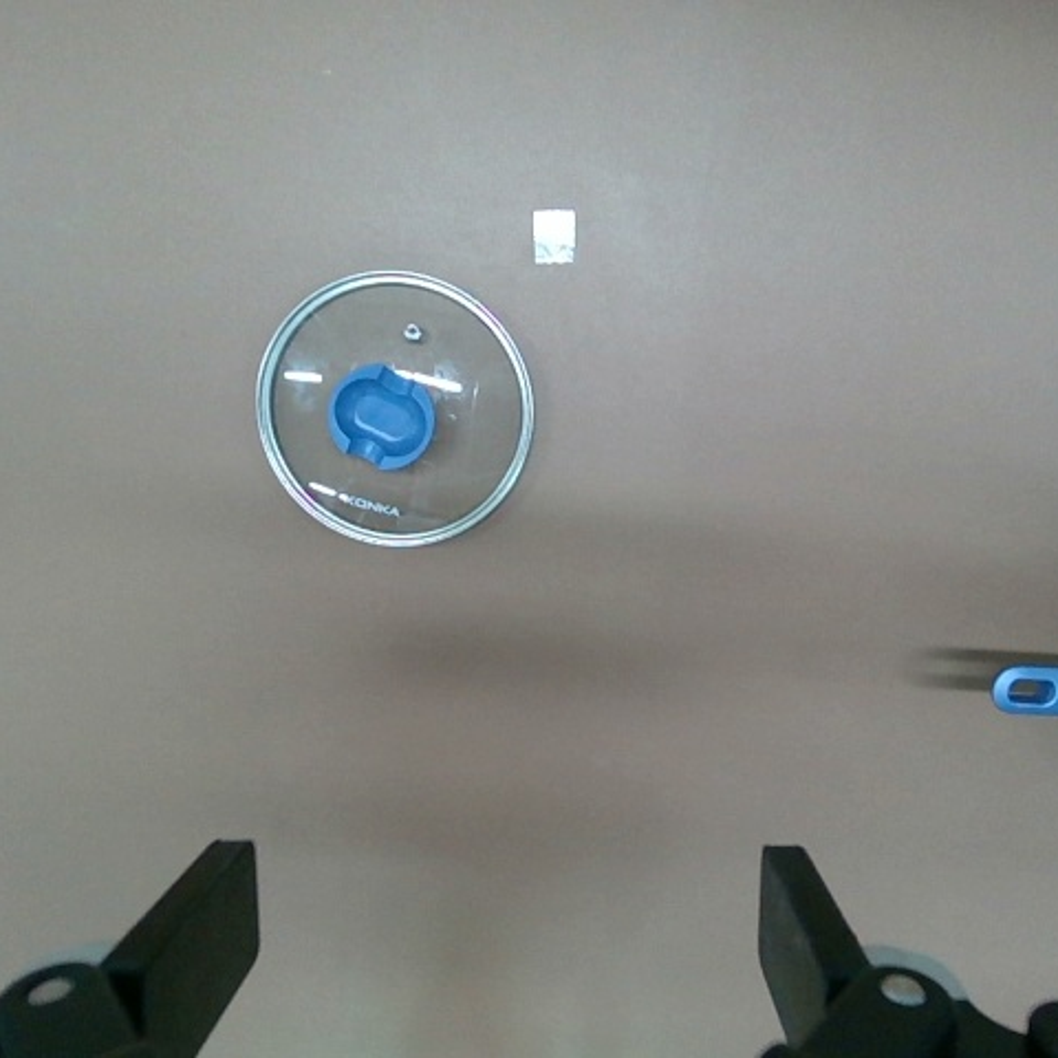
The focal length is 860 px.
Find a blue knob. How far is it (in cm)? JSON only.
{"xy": [380, 408], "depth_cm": 50.9}
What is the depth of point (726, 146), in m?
0.505
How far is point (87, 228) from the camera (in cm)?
50.6
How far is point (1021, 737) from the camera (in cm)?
60.8
